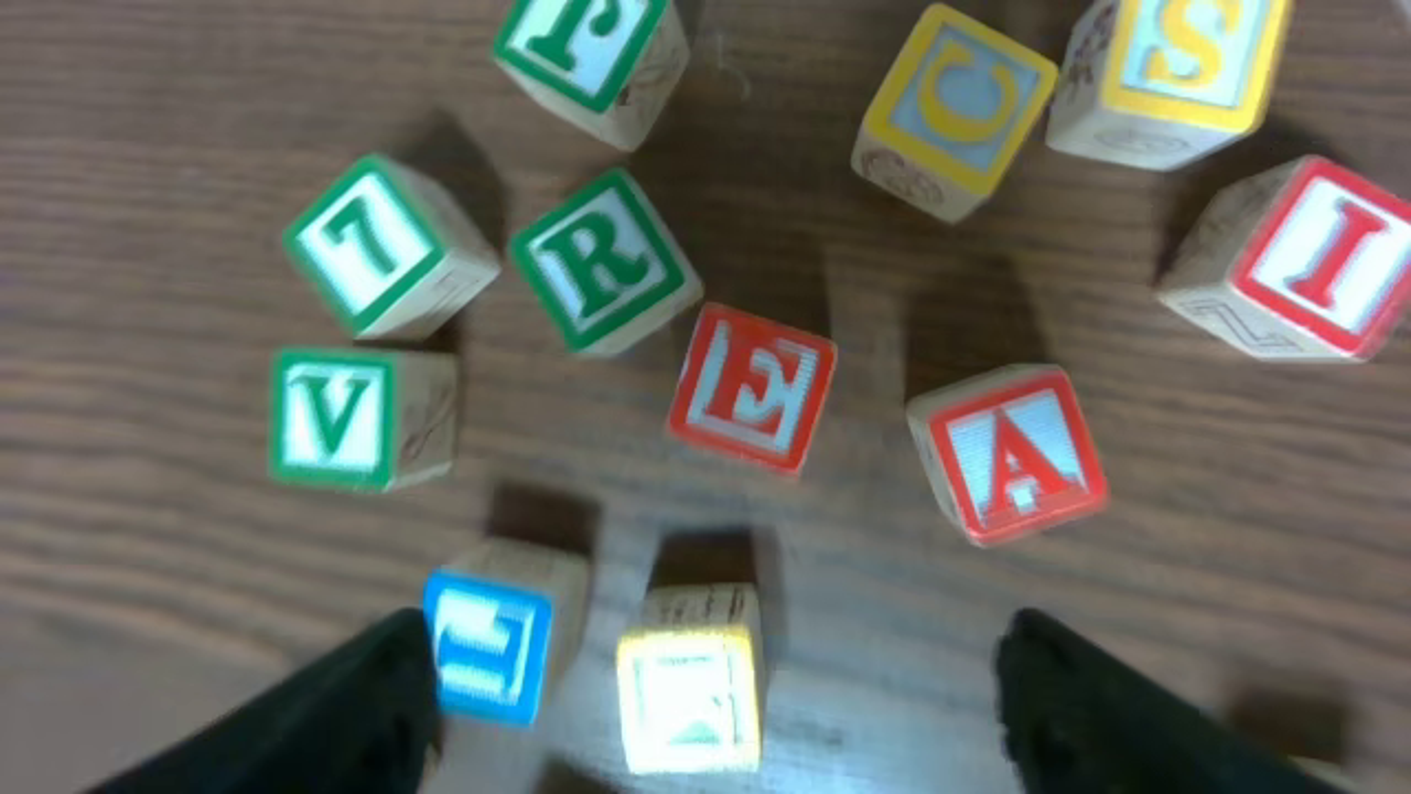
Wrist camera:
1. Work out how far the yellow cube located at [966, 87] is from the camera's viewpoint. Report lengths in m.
0.142 m from the camera.
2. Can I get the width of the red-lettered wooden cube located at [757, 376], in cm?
It measures about 3.0 cm.
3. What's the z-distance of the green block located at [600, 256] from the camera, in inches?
6.0 in from the camera.
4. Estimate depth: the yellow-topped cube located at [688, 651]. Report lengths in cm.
Estimated at 15.4 cm.
